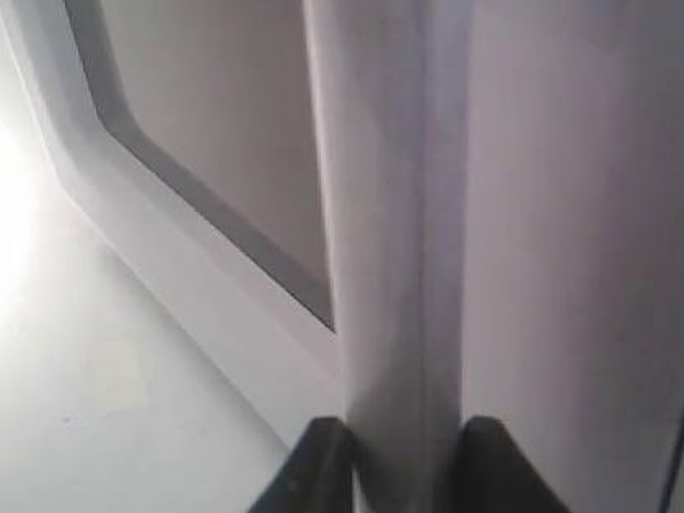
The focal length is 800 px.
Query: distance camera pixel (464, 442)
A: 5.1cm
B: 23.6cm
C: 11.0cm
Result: C
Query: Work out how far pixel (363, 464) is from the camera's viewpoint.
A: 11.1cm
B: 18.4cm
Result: A
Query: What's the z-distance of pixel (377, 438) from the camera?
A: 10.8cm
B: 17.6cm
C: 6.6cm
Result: A
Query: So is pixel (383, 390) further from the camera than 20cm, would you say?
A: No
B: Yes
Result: A
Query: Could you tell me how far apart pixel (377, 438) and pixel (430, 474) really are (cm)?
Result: 0.9cm
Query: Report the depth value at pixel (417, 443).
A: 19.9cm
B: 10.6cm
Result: B
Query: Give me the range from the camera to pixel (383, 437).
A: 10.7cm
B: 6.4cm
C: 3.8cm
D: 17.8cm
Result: A
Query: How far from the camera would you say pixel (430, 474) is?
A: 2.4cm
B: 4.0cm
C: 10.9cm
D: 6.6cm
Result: C
